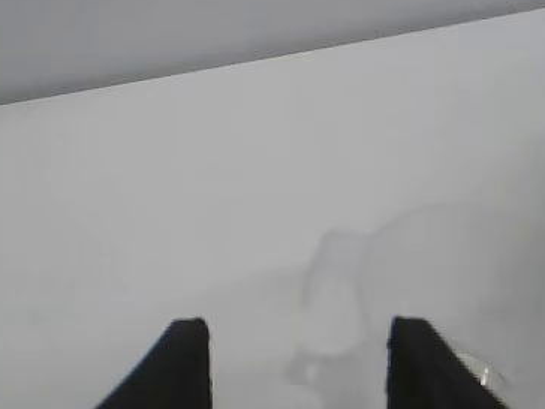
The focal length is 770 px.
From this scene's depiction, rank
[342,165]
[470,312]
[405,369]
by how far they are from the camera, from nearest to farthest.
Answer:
[405,369] < [470,312] < [342,165]

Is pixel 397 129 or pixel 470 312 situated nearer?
pixel 470 312

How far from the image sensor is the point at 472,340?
30.0cm

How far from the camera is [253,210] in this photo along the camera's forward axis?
0.356 metres

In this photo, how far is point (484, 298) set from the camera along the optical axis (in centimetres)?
31.5

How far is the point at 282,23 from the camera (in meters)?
0.454

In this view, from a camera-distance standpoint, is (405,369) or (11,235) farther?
(11,235)

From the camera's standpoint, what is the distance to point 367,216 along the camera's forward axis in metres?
0.351

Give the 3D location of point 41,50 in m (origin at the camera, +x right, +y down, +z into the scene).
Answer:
(-0.125, -0.084, 0.425)

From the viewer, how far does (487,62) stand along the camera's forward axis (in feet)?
1.441

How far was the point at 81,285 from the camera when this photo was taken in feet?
1.071

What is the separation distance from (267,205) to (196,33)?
137 millimetres

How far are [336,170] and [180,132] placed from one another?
0.084 metres

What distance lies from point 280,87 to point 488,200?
0.134 meters

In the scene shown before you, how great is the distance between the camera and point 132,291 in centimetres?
32.3

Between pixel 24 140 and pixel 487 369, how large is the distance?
0.252 metres

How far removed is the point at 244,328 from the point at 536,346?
0.373 feet

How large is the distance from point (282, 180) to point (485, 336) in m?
0.122

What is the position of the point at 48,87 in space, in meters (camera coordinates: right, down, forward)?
(-0.125, -0.065, 0.439)

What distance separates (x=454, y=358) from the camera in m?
0.105

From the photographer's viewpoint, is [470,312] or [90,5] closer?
[470,312]

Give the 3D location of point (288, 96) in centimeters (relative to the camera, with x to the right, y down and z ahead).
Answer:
(0.9, -5.9, 42.0)

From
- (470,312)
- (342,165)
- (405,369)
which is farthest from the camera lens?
(342,165)
